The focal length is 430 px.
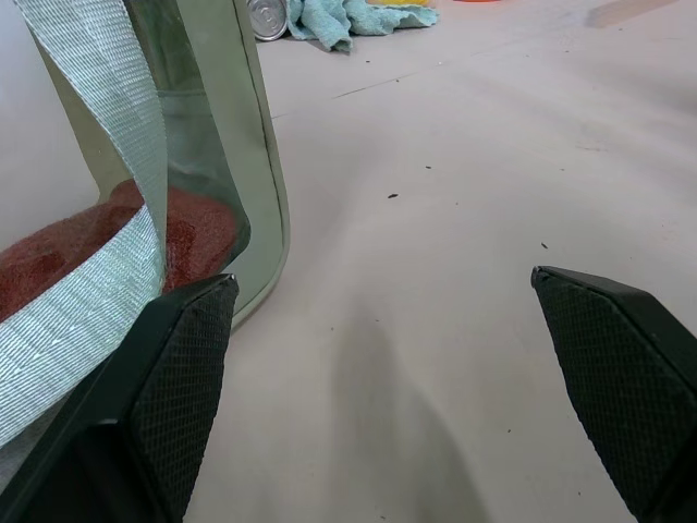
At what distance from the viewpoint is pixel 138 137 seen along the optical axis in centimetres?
10.9

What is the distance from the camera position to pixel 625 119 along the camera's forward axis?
0.284 meters

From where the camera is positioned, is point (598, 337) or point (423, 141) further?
point (423, 141)

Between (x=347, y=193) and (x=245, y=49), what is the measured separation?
10.0cm

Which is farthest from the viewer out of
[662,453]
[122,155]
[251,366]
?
[251,366]

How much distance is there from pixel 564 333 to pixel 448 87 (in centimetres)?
31.1

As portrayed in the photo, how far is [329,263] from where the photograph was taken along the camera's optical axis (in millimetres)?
193

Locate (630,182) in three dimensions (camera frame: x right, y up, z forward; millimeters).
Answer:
(148, 42, 224)

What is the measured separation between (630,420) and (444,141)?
23.5 centimetres

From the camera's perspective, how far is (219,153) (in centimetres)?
16.2

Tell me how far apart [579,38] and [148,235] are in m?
0.495

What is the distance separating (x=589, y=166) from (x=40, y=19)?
25.1 centimetres

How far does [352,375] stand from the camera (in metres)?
0.146

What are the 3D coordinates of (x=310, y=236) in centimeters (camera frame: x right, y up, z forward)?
(-1.9, 1.2, 20.8)

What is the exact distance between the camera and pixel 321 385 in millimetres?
145

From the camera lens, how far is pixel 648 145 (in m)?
0.254

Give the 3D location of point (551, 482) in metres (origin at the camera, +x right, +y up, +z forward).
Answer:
(0.054, -0.059, 0.114)

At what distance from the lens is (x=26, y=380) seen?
94 mm

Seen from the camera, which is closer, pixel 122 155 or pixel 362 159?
pixel 122 155

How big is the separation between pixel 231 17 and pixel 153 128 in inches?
2.27

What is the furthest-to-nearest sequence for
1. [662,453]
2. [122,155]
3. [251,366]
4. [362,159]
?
[362,159], [251,366], [122,155], [662,453]

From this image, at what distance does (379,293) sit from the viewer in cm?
17.6

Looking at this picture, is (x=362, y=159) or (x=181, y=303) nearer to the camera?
(x=181, y=303)
